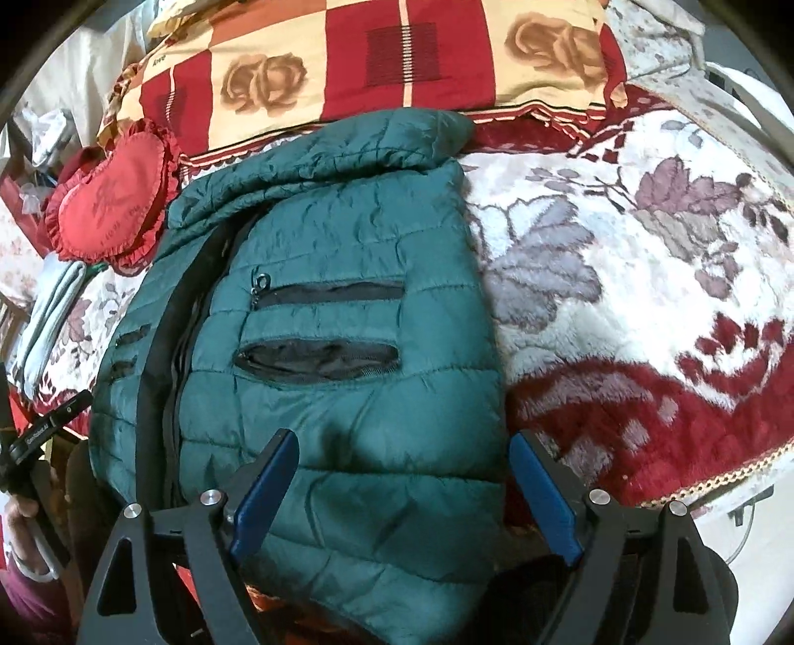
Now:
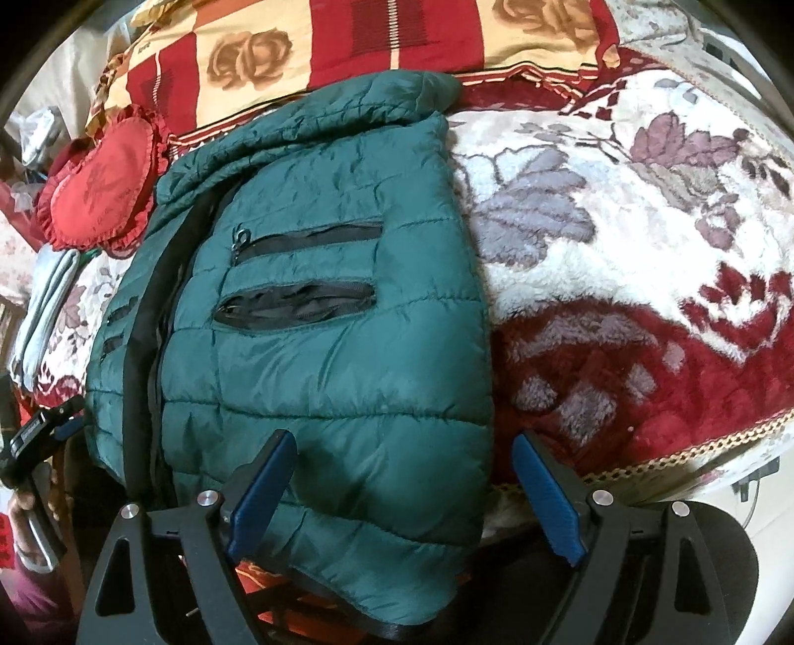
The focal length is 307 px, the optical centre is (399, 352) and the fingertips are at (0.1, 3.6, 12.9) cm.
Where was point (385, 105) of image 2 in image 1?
[403, 150]
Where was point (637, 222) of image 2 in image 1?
[641, 277]
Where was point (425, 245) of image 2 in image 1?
[447, 312]
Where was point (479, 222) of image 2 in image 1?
[494, 281]
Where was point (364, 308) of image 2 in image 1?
[389, 371]
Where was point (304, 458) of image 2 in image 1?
[332, 507]
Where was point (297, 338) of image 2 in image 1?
[325, 396]
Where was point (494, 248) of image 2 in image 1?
[507, 310]
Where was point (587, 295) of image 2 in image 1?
[592, 356]
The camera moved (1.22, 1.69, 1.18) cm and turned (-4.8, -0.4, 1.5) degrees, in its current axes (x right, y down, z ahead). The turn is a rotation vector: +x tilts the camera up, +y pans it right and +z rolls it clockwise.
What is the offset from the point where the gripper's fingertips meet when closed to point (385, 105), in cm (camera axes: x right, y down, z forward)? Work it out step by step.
In image 1: (403, 150)
Lens distortion: too large to triangulate
Depth ≈ 20.8 cm
Right of the camera ≈ -1.2 cm
Down from the camera ≈ -22.0 cm
Offset = (right, down, depth) - fingertips = (-1.2, -22.0, 20.8) - (0.1, 3.6, 12.9) = (-1.3, -25.6, 7.9) cm
Would the fingertips close on that exact spot? no
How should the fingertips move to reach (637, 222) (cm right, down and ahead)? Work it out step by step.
In image 1: (641, 277)
Lens distortion: too large to triangulate
Depth ≈ 14.9 cm
Right of the camera ≈ 16.3 cm
Down from the camera ≈ -8.9 cm
Offset = (right, down, depth) - fingertips = (16.3, -8.9, 14.9) - (0.1, 3.6, 12.9) = (16.2, -12.5, 2.0) cm
Would the fingertips close on that exact spot? no
